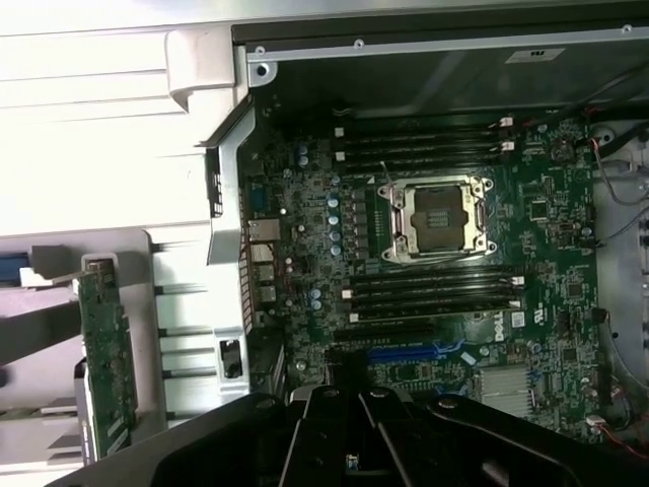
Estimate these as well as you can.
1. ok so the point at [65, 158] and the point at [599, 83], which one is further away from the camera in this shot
the point at [65, 158]
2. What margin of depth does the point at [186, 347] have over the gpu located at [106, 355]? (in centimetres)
around 6.0 cm
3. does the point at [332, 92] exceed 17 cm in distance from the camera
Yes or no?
yes
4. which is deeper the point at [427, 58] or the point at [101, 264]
the point at [101, 264]
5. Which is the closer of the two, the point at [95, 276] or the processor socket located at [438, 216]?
the point at [95, 276]
